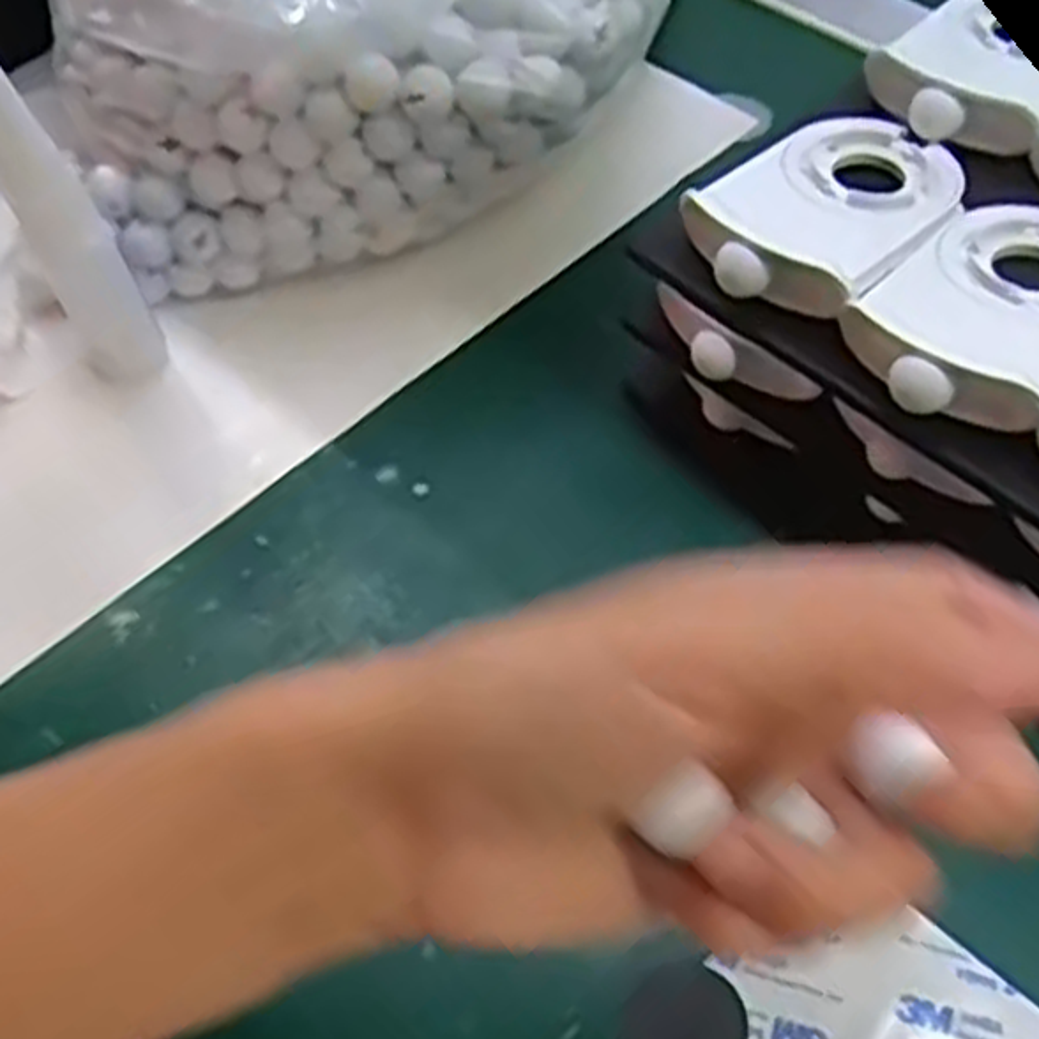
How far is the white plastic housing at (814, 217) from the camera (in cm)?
35.3
